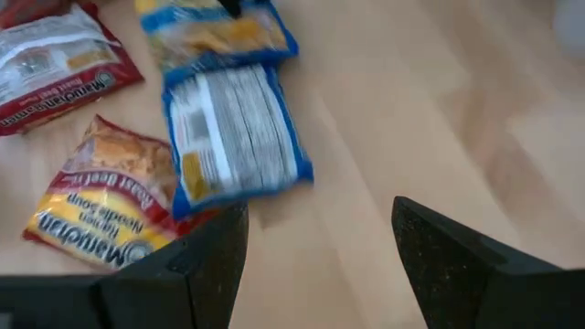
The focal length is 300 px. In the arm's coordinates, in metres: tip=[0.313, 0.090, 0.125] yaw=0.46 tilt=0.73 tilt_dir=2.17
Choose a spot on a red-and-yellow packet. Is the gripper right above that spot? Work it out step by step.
Red-and-yellow packet: at (105, 203)
Spot straight below the gripper: (327, 250)
Error right in the image ≈ -0.164 m
Error up in the image ≈ 0.031 m
Image right, in the arm's axes = (cos(yaw), sin(yaw)) = (cos(0.46), sin(0.46)) = (0.896, 0.444)
Image up, in the arm's axes = (-sin(yaw), cos(yaw)) = (-0.444, 0.896)
Move = error right × image right + error up × image up = -0.164 × (0.896, 0.444) + 0.031 × (-0.444, 0.896) = (-0.161, -0.045) m
Target = tip + move = (0.313, 0.090) + (-0.161, -0.045) = (0.152, 0.045) m
Length of the move = √((-0.161)² + (-0.045)²) = 0.167 m
Lined up (within 0.02 m)? 0.167 ≥ 0.02, so no
